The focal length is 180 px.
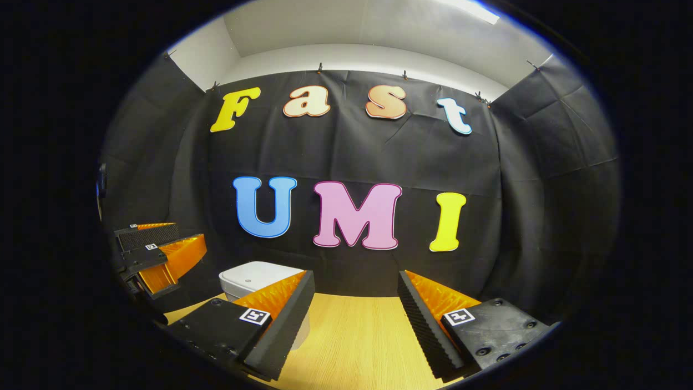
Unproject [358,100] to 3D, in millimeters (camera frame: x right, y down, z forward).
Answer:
(54, -506, 730)

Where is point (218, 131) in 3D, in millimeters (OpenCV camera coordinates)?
(-651, -371, 675)

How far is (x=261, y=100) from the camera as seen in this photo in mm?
712

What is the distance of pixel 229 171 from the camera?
0.697m

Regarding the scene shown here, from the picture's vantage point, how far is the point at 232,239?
715mm

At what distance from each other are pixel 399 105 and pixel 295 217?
2.446ft

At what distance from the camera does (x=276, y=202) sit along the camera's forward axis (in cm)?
69.8

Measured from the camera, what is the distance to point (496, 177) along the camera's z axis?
2.194ft

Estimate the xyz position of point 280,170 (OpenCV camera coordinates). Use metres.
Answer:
(-0.277, -0.120, 0.704)

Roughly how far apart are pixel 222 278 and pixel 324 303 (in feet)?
1.714

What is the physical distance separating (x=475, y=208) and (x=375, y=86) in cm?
83.9

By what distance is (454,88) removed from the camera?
77.5 cm

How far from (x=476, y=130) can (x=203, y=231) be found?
1506 millimetres

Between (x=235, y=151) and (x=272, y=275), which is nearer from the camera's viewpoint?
(x=272, y=275)

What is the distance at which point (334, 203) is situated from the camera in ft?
2.223

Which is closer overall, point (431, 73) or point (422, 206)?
point (422, 206)

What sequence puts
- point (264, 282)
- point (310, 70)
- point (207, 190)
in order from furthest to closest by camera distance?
point (310, 70), point (207, 190), point (264, 282)

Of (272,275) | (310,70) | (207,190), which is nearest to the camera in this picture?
(272,275)

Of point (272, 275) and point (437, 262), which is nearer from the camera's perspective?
point (272, 275)

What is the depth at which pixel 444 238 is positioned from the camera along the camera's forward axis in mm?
667

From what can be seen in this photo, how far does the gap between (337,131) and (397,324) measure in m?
0.924

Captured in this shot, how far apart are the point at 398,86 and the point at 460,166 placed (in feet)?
1.849

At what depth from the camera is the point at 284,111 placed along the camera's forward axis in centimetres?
73.2
